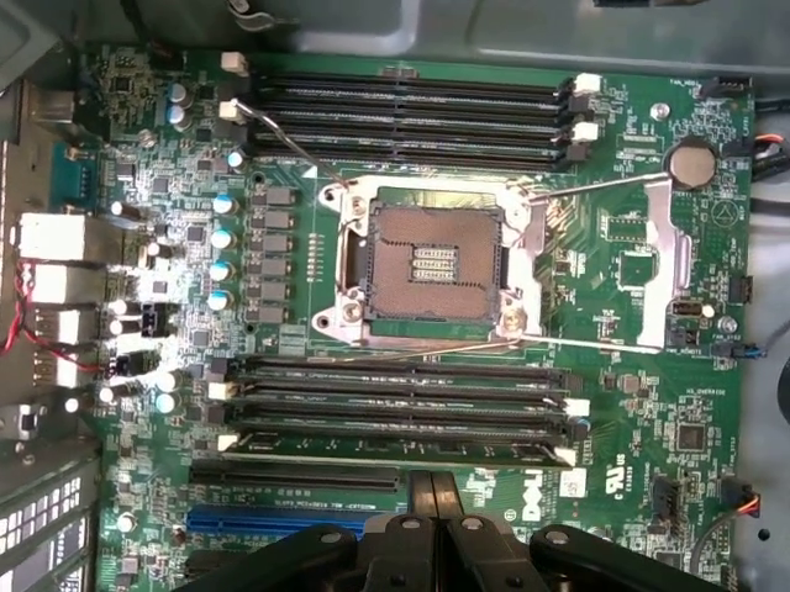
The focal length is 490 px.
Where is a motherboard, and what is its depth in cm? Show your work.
Pixel: (325, 333)
Edge pixels: (101, 318), (741, 328)
Span in the image = √((741 − 101)² + (328 − 318)²) = 640 px
Physical span ≈ 28.8 cm
Distance = focal length × physical span / span in the image = 490 × 28.8 / 640 = 22.1 cm
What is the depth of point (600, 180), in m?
0.220
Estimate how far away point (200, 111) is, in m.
0.217
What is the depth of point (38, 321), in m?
0.198
